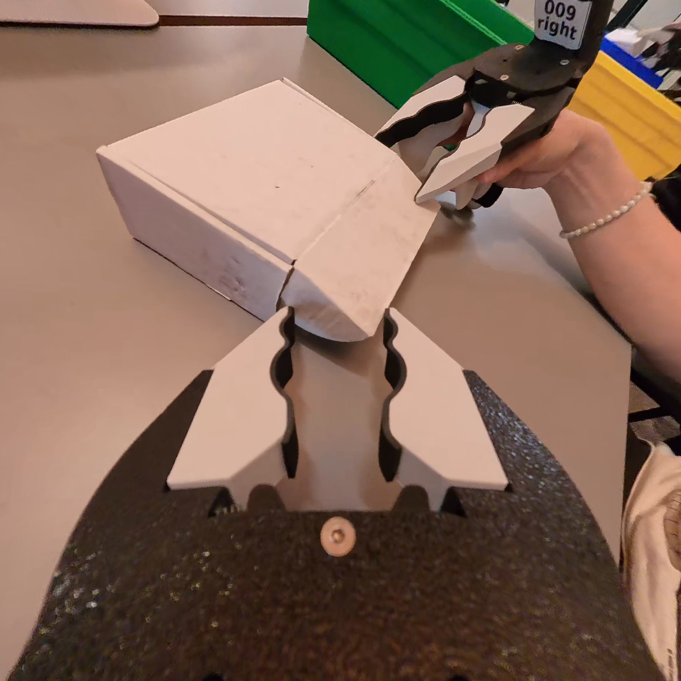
<question>Depth check: is pixel (381, 273) in front of pixel (651, 151) from the camera's point of view?</question>
<answer>Yes.</answer>
<question>Along the viewing direction, how far away is pixel (606, 61)?</question>
<answer>Looks like 0.621 m.</answer>
<question>quick q: pixel (203, 545) under 0.022 m from the cam?</question>
<answer>No.</answer>
<question>Next, the distance between pixel (3, 47) and pixel (153, 629).</question>
<answer>approx 0.382 m</answer>
